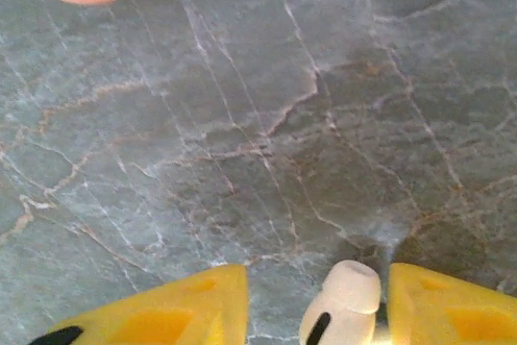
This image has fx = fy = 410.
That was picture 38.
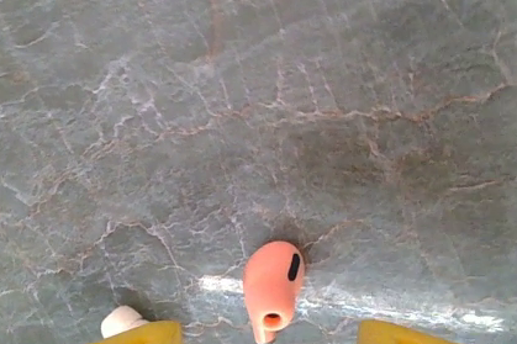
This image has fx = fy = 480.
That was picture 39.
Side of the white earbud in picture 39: left.
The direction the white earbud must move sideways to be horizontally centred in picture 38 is left.
